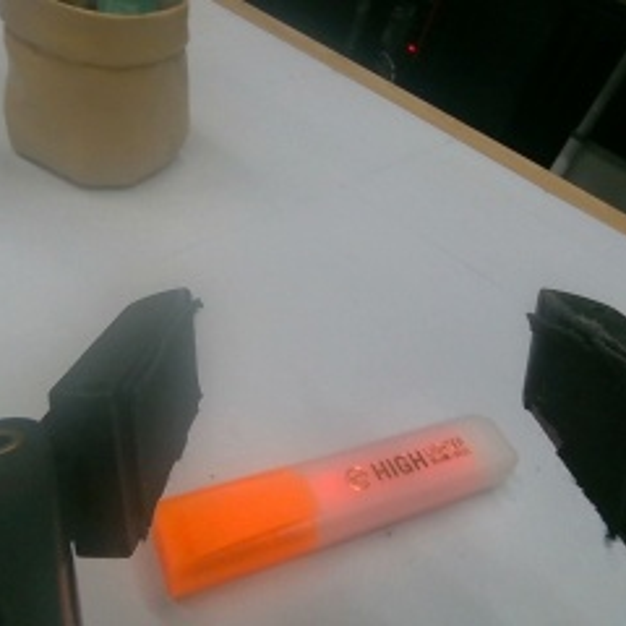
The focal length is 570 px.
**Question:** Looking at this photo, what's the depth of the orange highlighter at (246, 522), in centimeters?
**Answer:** Estimated at 14.6 cm.

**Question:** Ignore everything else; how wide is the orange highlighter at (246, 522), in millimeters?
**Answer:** It's about 23 mm across.

